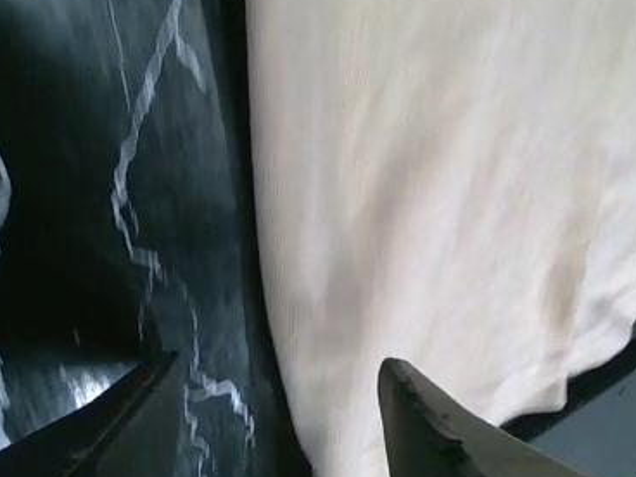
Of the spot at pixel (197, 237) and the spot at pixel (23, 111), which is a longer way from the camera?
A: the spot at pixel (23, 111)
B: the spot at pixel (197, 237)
B
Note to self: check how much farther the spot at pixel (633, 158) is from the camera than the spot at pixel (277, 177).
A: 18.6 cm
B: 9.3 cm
B
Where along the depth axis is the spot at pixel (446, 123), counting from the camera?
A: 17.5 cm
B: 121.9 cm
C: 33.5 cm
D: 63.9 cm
A
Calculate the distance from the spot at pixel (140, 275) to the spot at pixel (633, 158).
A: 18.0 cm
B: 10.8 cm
A
